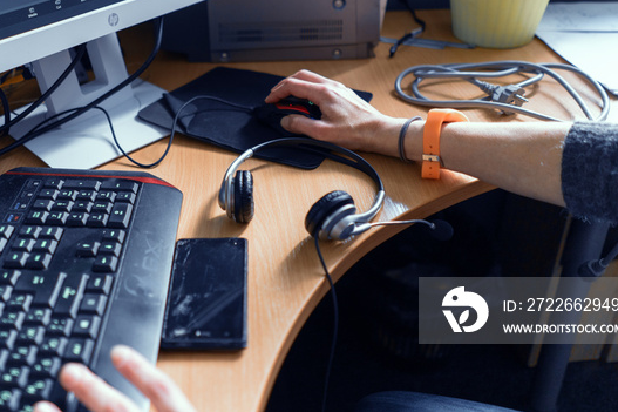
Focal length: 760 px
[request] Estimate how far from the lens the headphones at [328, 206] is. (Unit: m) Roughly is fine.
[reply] 0.72 metres
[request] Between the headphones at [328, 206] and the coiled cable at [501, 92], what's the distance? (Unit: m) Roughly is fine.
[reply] 0.35 metres
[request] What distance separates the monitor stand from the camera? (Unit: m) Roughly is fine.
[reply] 0.93 metres
